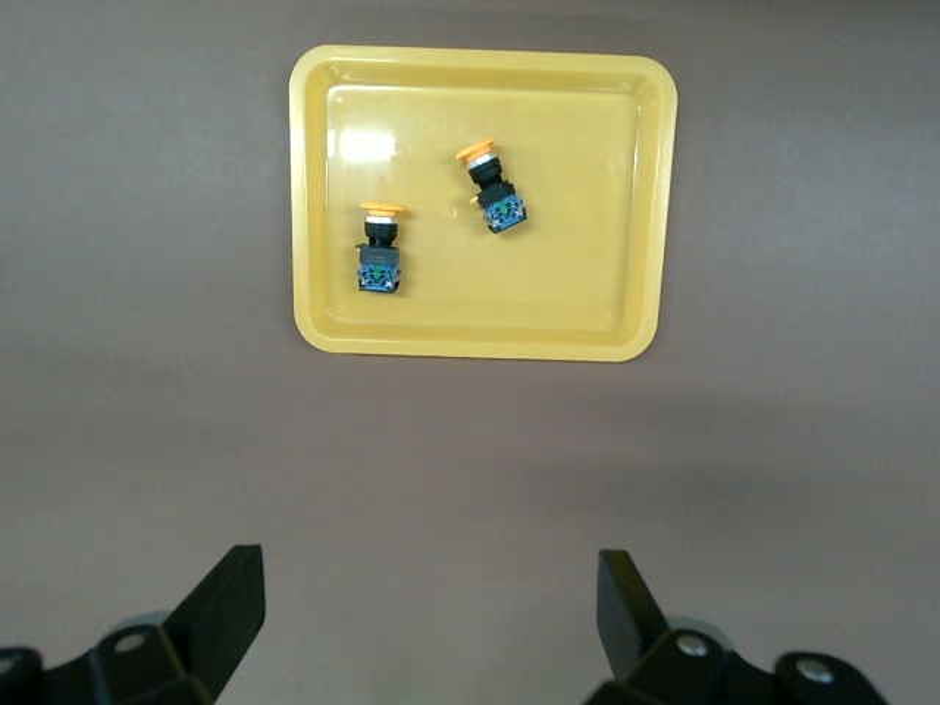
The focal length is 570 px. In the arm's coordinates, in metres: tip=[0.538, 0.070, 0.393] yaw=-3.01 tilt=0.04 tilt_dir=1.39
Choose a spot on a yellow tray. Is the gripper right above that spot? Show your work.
Yellow tray: pixel (560, 287)
Where the gripper would land: (463, 355)
Offset right in the image: about 0.093 m
Offset up in the image: about 0.062 m
Image right, in the arm's axes = (cos(yaw), sin(yaw)) = (cos(-3.01), sin(-3.01)) = (-0.991, -0.131)
Image up, in the arm's axes = (-sin(yaw), cos(yaw)) = (0.131, -0.991)
Move = offset right * image right + offset up * image up = 0.093 * (-0.991, -0.131) + 0.062 * (0.131, -0.991) = (-0.084, -0.074) m
New position = tip + move = (0.538, 0.070) + (-0.084, -0.074) = (0.454, -0.004) m
Distance to move = sqrt((-0.084)^2 + (-0.074)^2) = 0.112 m
Lined up (within 0.02 m)? 0.112 >= 0.02, so no
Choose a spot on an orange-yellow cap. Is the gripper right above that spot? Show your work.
Orange-yellow cap: pixel (485, 146)
Where the gripper would land: (463, 355)
Offset right in the image: about 0.022 m
Offset up in the image: about 0.187 m
Image right, in the arm's axes = (cos(yaw), sin(yaw)) = (cos(-3.01), sin(-3.01)) = (-0.991, -0.131)
Image up, in the arm's axes = (-sin(yaw), cos(yaw)) = (0.131, -0.991)
Move = offset right * image right + offset up * image up = 0.022 * (-0.991, -0.131) + 0.187 * (0.131, -0.991) = (0.003, -0.188) m
New position = tip + move = (0.538, 0.070) + (0.003, -0.188) = (0.541, -0.118) m
Distance to move = sqrt(0.003^2 + (-0.188)^2) = 0.188 m
Lined up (within 0.02 m)? 0.188 >= 0.02, so no
